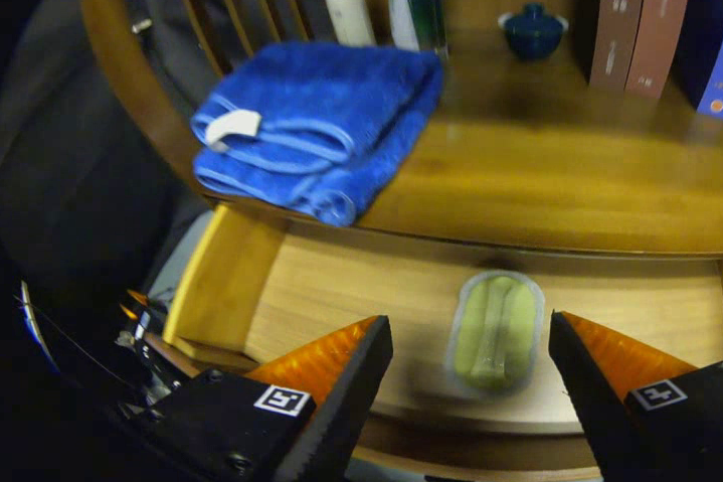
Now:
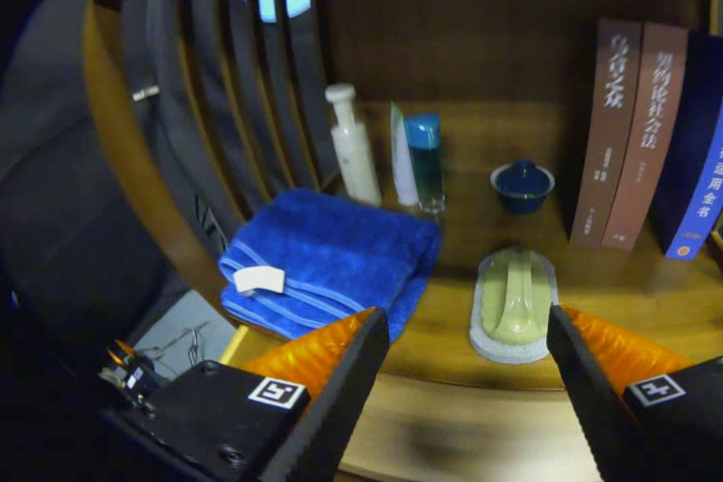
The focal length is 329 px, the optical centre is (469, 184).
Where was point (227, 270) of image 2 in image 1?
[201, 128]
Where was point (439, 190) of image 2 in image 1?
[442, 41]
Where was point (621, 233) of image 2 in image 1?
[647, 77]
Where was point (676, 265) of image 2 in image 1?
[710, 122]
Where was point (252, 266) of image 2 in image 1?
[226, 114]
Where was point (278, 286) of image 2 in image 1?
[251, 130]
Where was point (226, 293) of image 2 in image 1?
[200, 158]
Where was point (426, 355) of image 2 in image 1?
[426, 207]
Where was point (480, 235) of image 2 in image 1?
[488, 80]
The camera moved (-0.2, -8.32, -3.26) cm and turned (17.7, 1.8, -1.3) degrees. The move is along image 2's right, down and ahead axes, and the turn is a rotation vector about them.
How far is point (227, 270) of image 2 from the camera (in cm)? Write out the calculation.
Same point in image 1: (201, 128)
Lens distortion: too large to triangulate
Estimated depth ≈ 22.9 cm
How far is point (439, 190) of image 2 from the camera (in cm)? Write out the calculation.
Same point in image 1: (442, 41)
Lens distortion: too large to triangulate
Estimated depth ≈ 40.0 cm
